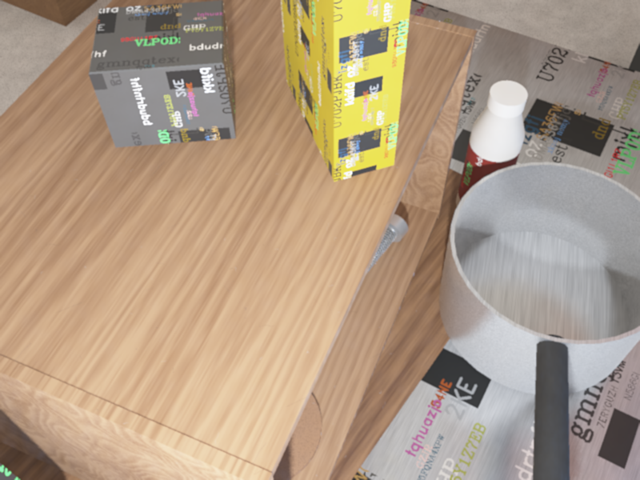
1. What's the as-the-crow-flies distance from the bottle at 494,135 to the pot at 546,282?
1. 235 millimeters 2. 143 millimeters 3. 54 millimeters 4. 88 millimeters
2. 143 millimeters
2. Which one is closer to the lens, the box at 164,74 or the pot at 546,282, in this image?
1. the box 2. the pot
1. the box
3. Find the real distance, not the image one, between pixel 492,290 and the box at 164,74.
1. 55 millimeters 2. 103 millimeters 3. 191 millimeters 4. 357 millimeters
4. 357 millimeters
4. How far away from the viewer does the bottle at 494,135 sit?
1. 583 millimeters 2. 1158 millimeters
1. 583 millimeters
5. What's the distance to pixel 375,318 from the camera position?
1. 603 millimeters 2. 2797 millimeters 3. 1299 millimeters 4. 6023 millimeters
1. 603 millimeters
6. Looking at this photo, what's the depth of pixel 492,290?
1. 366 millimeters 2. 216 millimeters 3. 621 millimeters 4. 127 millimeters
3. 621 millimeters
